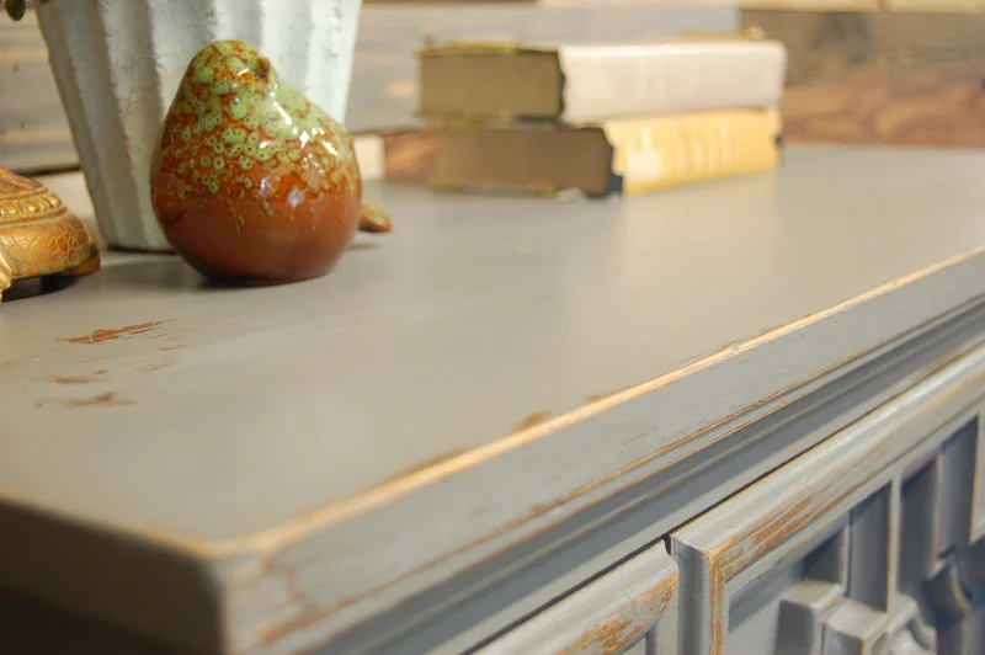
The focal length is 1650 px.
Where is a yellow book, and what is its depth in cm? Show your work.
Location: (607, 153)
Edges: (435, 163), (779, 143)
Apparent size = √((779 - 435)² + (163 - 143)²) = 345 px
Physical size ≈ 18.0 cm
Distance from the camera = focal length · physical size / apparent size = 1650 · 18.0 / 345 = 86.1 cm
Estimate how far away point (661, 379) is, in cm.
50.9
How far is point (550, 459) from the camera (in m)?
0.481
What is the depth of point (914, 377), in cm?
64.4
